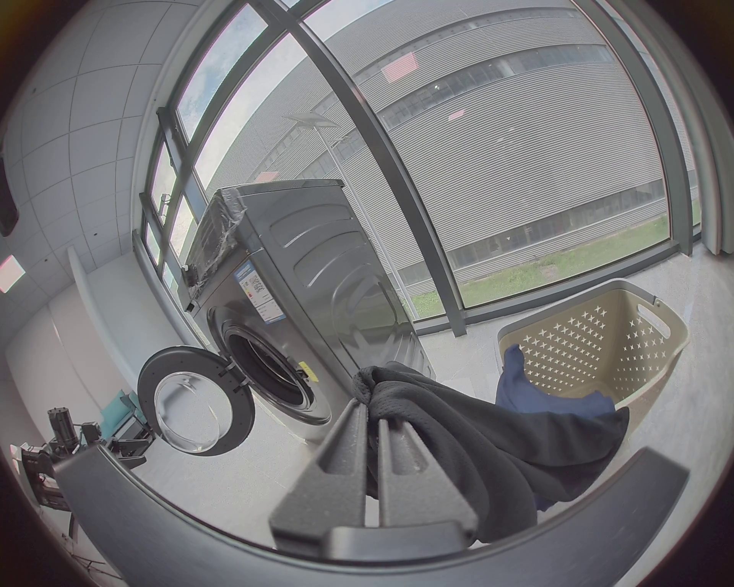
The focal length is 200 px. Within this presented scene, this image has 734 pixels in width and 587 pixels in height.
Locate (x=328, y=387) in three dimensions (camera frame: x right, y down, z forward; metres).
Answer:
(-0.075, 0.187, 0.366)

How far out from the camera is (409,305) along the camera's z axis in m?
1.140

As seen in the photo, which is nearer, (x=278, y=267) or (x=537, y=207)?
(x=278, y=267)

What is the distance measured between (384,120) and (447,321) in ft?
3.427

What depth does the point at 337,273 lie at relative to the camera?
1.406ft

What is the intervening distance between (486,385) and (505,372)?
46.3cm

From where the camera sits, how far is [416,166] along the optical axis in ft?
2.591

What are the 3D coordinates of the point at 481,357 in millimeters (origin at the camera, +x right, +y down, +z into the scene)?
(482, 272, 742)

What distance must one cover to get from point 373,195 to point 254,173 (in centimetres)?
85.4

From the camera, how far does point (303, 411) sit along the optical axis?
534 mm

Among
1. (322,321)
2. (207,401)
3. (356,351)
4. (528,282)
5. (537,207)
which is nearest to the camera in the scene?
(322,321)

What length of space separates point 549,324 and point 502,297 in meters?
0.641

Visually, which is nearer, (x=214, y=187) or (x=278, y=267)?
(x=278, y=267)

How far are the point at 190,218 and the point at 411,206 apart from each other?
1912 millimetres

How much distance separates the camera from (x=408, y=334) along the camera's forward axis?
64.1cm

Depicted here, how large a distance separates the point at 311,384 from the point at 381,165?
783mm

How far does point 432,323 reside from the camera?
3.564 feet

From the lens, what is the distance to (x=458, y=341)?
0.905 metres

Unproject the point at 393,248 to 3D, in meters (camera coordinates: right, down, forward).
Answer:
(0.136, -0.228, 1.005)

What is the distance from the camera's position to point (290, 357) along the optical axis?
15.10 inches

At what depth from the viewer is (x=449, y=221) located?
33.85 inches

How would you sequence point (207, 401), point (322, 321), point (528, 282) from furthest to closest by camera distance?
point (528, 282) → point (207, 401) → point (322, 321)

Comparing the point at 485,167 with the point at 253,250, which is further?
the point at 485,167
